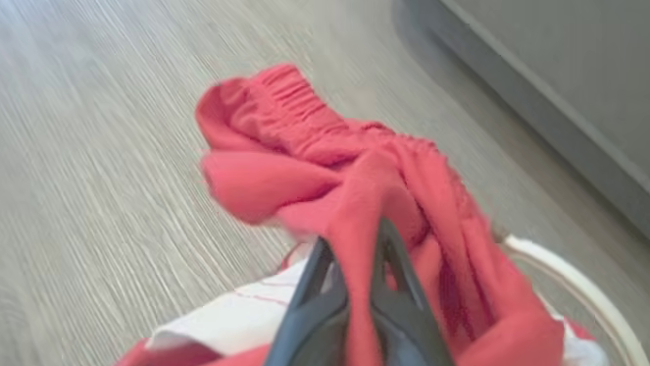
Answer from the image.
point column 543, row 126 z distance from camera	40.7 cm
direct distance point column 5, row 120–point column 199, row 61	19.7 cm
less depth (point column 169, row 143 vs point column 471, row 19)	point column 471, row 19
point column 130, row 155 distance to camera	48.3 cm
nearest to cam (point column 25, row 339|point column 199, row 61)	point column 25, row 339
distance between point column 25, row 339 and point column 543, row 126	46.9 cm
